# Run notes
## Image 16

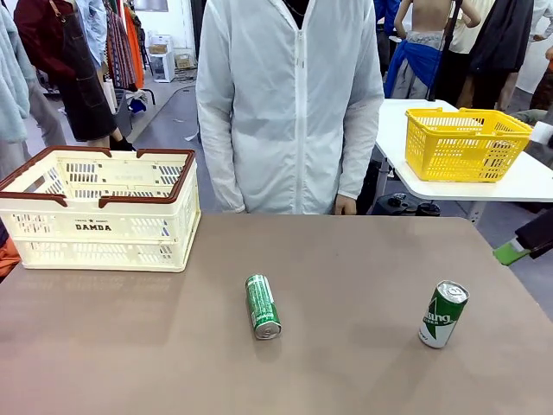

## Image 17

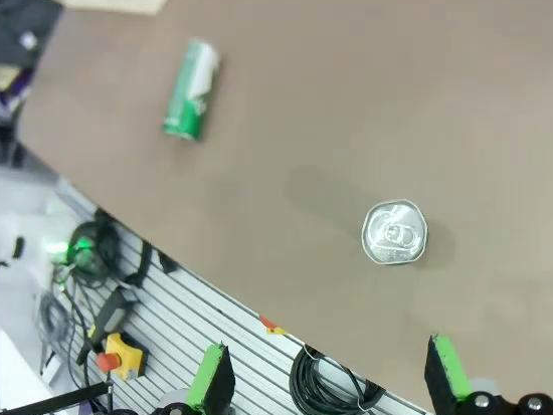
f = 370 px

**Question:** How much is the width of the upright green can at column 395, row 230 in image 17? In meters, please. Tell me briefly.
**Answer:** Best guess: 0.049 m.

